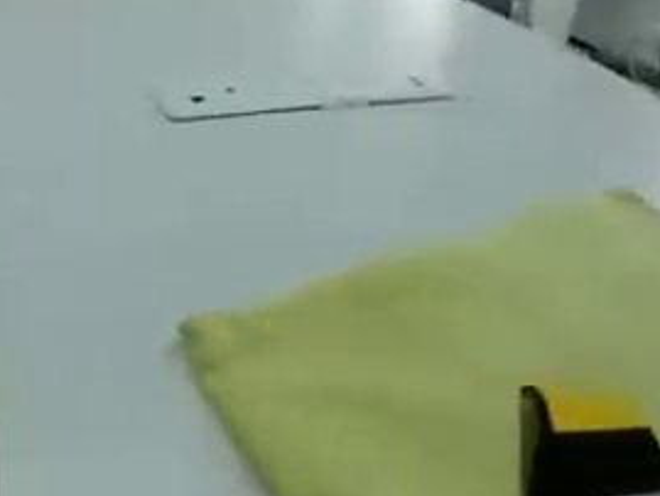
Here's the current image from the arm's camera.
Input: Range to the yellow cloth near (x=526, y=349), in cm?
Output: The depth is 23.4cm.
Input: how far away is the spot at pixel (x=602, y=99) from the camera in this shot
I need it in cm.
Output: The spot at pixel (x=602, y=99) sits about 60.4cm away.
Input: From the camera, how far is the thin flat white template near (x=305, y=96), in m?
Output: About 0.428m from the camera.
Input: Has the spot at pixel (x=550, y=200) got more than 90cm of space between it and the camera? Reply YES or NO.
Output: NO
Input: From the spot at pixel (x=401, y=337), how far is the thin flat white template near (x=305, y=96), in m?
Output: approx 0.264m
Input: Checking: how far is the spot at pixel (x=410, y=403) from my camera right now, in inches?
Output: Approximately 7.9in.
